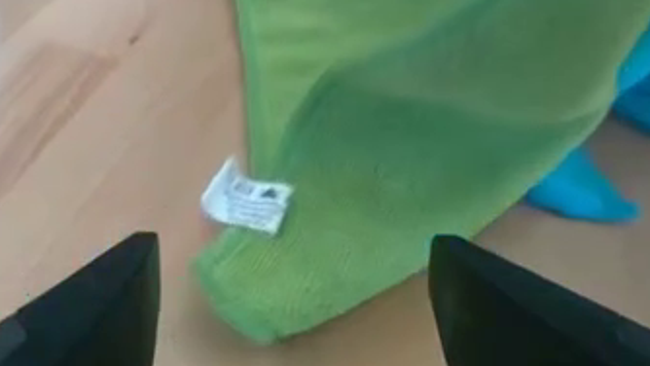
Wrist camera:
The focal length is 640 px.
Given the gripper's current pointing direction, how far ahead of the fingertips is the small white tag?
Roughly 7.6 centimeters ahead of the tips.
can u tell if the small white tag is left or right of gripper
Pretty sure it's left.
